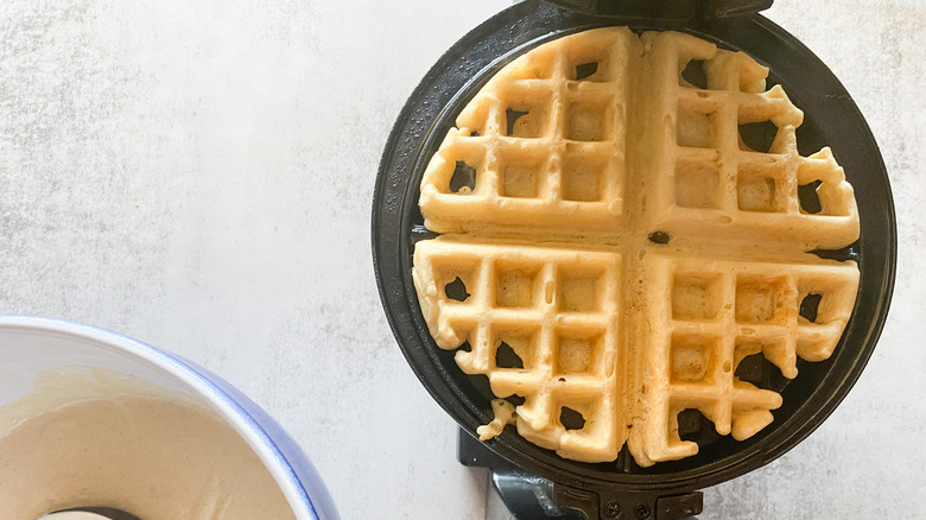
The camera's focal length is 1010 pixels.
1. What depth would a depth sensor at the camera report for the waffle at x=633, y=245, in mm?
411
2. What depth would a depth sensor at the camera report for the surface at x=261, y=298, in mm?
521
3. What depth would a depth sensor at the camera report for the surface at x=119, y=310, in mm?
520
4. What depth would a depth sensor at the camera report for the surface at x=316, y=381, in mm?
516
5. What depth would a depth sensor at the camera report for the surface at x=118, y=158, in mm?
527
